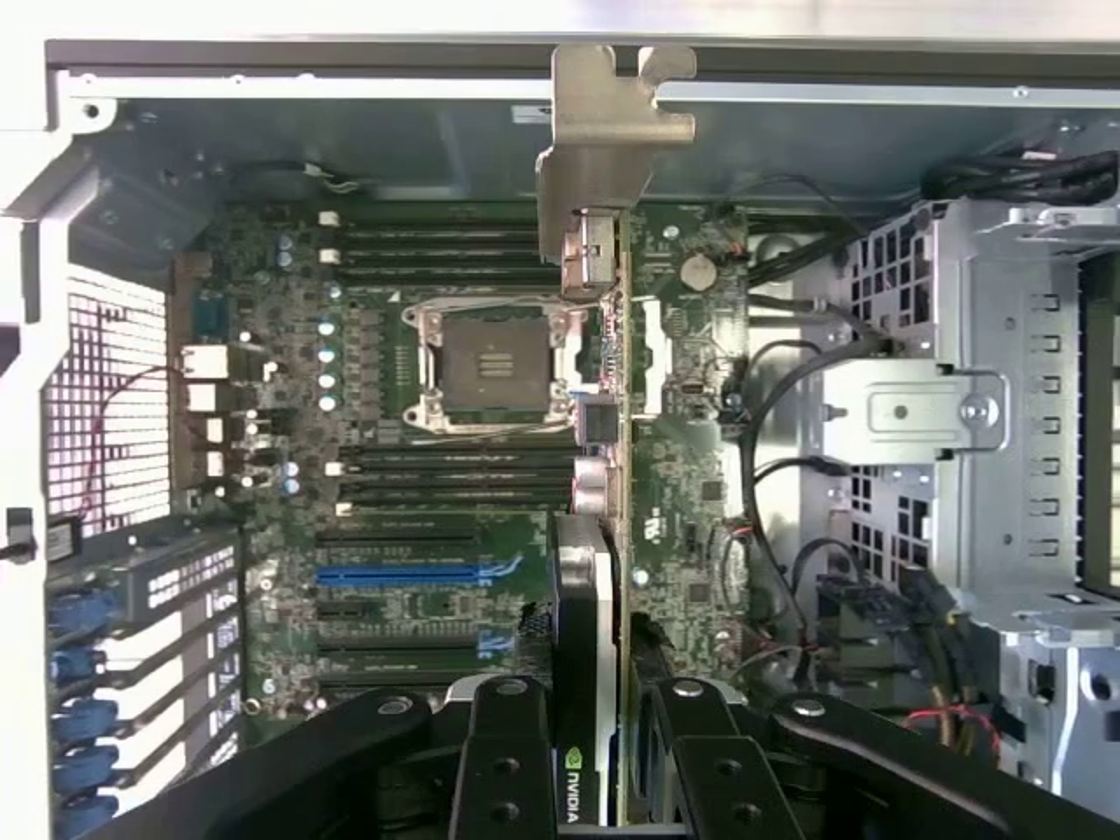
With the gripper fingers opening to 4.3 cm, is the CPU socket too wide to fit between them? Answer yes or no. -> yes
Work out the camera-relative left/right, up/down and forward/back move that takes the motherboard seen at [441, 401] to the spot where the CPU socket seen at [499, 368] is. (in centimeters) -> 3.2 cm to the right; 1.9 cm up; 0.0 cm forward
